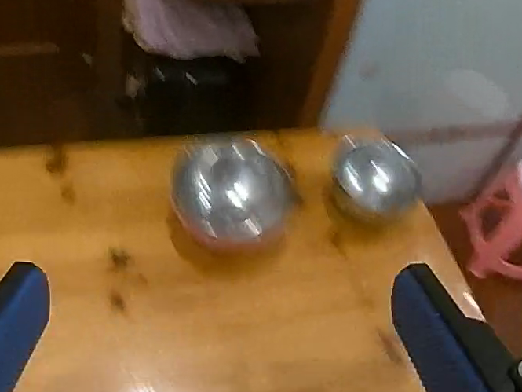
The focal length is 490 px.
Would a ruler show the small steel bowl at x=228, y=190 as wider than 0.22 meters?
No
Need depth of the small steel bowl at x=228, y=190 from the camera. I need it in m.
Roughly 0.495 meters
